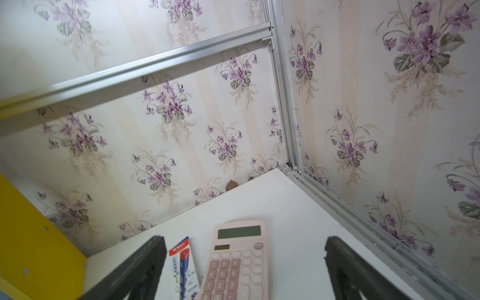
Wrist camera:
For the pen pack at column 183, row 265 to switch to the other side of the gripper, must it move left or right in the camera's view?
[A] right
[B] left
A
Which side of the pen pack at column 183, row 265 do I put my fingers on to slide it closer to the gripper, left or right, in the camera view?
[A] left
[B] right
A
